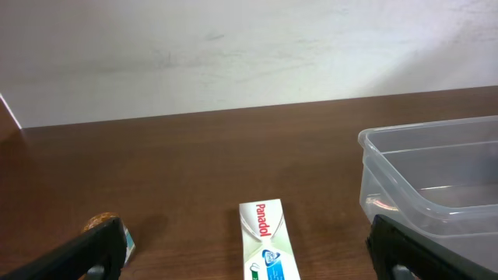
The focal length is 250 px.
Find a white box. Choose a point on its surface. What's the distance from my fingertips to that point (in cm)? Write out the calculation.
Where the fingertips would meet: pixel (247, 230), depth: about 9.5 cm
White box: pixel (268, 255), depth: about 24.0 cm
Forward = object depth - fingertip depth = 24.0 - 9.5 = 14.5 cm
Right of the fingertips: about 1.9 cm
Down from the fingertips: about 7.6 cm
Total distance = sqrt(forward^2 + right^2 + down^2) = sqrt(14.5^2 + 1.9^2 + 7.6^2) = 16.5 cm
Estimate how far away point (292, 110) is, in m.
0.594
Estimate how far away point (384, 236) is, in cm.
8.5
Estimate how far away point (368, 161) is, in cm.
26.8
